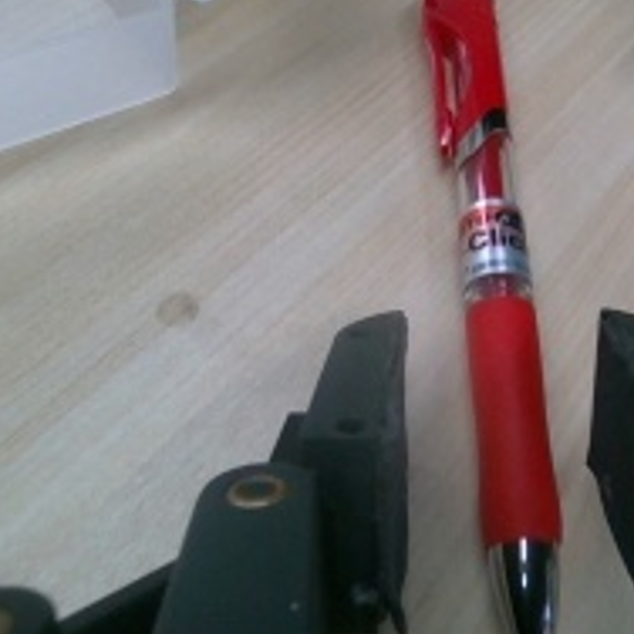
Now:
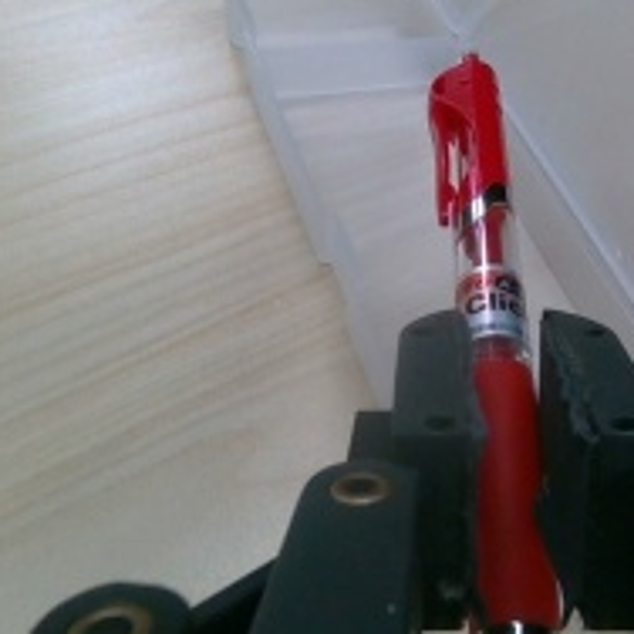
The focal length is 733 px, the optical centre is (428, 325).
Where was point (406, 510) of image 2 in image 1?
on the gripper
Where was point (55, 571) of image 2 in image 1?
out of view
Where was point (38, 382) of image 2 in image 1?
out of view
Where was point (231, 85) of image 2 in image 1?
out of view
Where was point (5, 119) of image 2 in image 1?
out of view
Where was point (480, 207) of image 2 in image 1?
moved
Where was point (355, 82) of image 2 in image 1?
out of view
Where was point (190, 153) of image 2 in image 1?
out of view
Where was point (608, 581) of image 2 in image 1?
on the gripper
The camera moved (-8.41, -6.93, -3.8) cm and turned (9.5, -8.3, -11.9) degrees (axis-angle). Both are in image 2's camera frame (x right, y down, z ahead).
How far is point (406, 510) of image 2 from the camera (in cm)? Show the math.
In image 1: it moves with the camera, so can't triangulate
Estimated depth ≈ 6.9 cm
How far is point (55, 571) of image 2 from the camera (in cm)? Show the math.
In image 1: out of view, so can't triangulate
Estimated depth ≈ 14.8 cm
